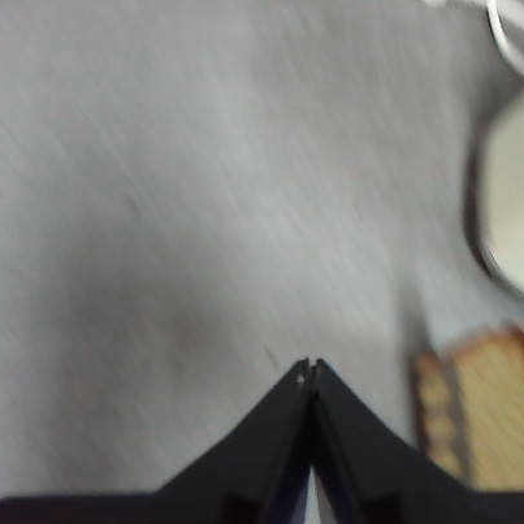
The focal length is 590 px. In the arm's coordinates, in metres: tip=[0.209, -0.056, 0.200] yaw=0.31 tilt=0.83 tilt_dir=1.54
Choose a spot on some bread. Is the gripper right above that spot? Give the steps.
Bread: at (510, 408)
Going straight down, the gripper lands at: (181, 456)
Gap right in the image ≈ 0.125 m
Gap up in the image ≈ 0.013 m
Image right, in the arm's axes = (cos(yaw), sin(yaw)) = (cos(0.31), sin(0.31)) = (0.952, 0.305)
Image up, in the arm's axes = (-sin(yaw), cos(yaw)) = (-0.305, 0.952)
Move = gap right * image right + gap up * image up = 0.125 * (0.952, 0.305) + 0.013 * (-0.305, 0.952) = (0.115, 0.051) m
Goal = tip + move = (0.209, -0.056) + (0.115, 0.051) = (0.324, -0.005) m
Distance to move = sqrt(0.115^2 + 0.051^2) = 0.126 m
Lined up (within 0.02 m)? 0.126 >= 0.02, so no
